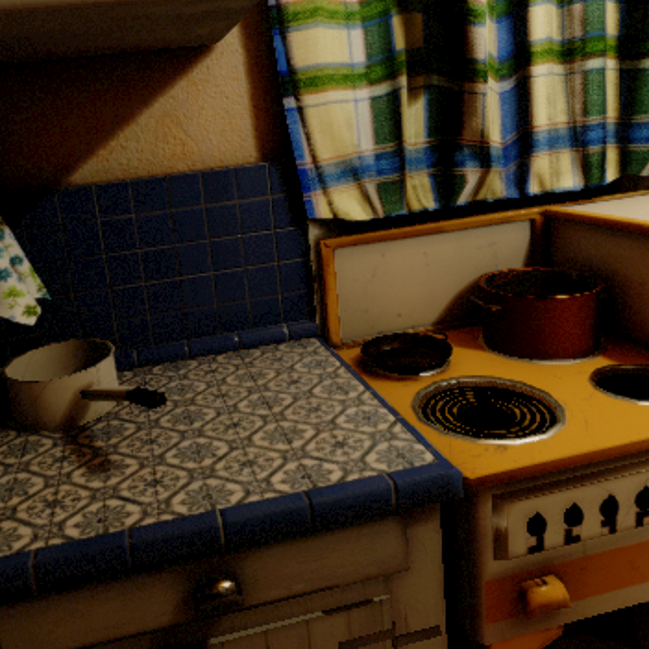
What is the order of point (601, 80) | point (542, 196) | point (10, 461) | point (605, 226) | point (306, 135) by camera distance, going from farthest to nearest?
point (542, 196), point (601, 80), point (605, 226), point (306, 135), point (10, 461)

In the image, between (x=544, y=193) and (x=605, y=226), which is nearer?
(x=605, y=226)

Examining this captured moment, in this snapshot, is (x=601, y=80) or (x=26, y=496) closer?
(x=26, y=496)

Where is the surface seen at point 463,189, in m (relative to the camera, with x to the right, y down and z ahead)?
(0.33, -0.33, 1.48)

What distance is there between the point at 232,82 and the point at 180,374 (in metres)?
0.69

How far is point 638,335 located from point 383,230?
600 millimetres

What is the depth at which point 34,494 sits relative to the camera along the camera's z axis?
925 millimetres

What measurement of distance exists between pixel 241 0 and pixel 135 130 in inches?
20.3

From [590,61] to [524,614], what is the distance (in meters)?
1.24

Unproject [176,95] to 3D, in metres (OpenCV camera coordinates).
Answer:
(-0.34, -0.53, 1.28)

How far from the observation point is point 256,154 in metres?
1.39

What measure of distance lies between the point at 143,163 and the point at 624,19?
127 cm

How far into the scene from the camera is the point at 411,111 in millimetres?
1459

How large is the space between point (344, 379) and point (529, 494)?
385 mm

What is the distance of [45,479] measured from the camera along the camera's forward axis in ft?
3.16

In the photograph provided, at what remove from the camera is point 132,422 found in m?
1.14

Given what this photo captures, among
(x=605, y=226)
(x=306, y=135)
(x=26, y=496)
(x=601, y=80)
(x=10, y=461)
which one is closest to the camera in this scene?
(x=26, y=496)

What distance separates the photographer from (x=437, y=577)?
3.45 ft

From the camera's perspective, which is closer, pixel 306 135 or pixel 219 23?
pixel 219 23

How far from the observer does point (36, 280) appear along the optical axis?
1.12m

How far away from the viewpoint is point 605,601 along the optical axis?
1.22 m

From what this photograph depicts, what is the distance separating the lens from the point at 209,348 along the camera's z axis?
1440mm

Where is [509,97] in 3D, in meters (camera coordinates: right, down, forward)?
(0.45, -0.58, 1.52)
